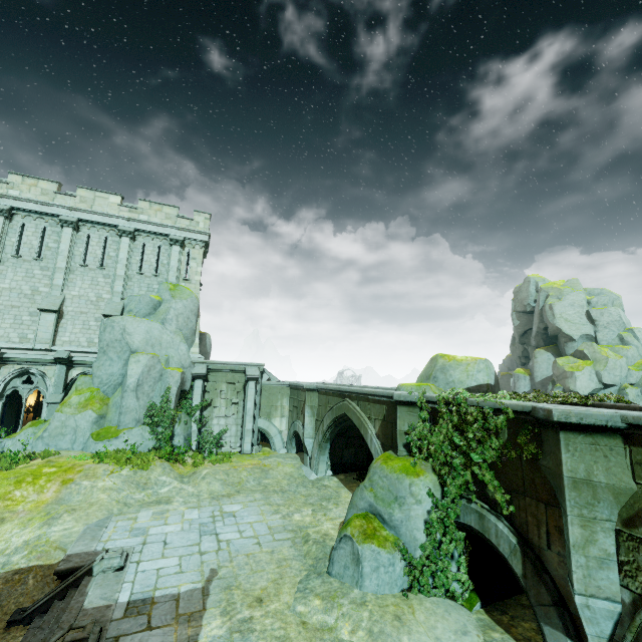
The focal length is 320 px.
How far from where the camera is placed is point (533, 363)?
3947 cm

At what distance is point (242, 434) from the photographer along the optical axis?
21844 millimetres

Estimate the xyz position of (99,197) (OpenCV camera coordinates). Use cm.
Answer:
(-1473, -825, 2138)

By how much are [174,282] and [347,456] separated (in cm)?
1617

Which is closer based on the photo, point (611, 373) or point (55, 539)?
point (55, 539)

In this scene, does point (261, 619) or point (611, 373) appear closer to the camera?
point (261, 619)

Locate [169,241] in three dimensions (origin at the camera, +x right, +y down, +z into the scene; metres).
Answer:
(-10.74, -5.64, 22.69)

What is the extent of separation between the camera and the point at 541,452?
21.9 feet

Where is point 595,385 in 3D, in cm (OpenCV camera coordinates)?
(2707, 638, 3167)

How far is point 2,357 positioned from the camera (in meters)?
18.0

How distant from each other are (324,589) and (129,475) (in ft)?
36.0

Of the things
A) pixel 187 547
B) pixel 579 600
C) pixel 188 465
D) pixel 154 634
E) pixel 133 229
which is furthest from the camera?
pixel 133 229

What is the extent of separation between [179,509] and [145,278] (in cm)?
1506

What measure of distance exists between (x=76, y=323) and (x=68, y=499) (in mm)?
11108

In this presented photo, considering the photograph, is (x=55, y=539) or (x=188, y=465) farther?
(x=188, y=465)

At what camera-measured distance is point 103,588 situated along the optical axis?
26.4 feet

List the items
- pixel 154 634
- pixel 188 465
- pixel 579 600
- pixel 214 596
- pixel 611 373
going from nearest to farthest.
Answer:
pixel 579 600
pixel 154 634
pixel 214 596
pixel 188 465
pixel 611 373

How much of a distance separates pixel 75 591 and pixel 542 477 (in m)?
11.6

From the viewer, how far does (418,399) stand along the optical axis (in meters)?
10.1

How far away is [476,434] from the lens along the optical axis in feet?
26.0

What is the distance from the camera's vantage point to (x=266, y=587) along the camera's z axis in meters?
8.36

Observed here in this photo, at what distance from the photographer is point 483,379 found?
13.3 meters

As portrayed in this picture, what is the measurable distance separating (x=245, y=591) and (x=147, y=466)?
31.6 feet
